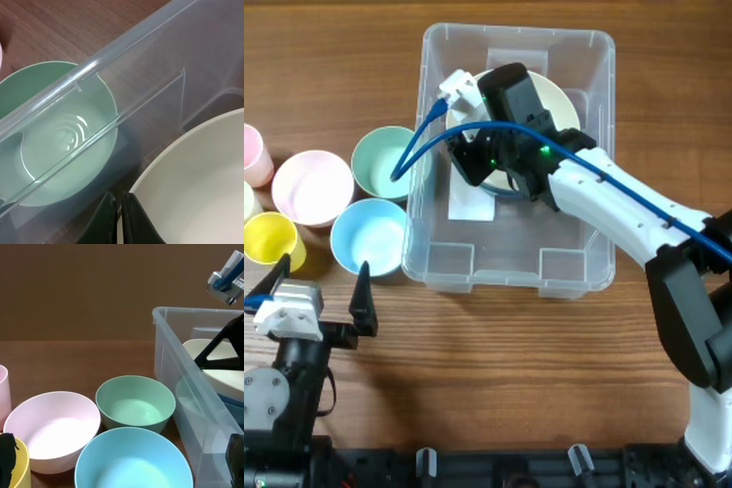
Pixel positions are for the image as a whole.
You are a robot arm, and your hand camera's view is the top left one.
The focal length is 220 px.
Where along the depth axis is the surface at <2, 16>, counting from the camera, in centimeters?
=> 29.3cm
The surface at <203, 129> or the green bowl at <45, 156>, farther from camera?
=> The green bowl at <45, 156>
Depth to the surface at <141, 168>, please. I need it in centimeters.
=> 19.6cm
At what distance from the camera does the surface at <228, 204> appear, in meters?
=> 0.126m
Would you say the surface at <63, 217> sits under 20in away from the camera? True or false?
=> True
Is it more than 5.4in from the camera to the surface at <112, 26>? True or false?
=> True
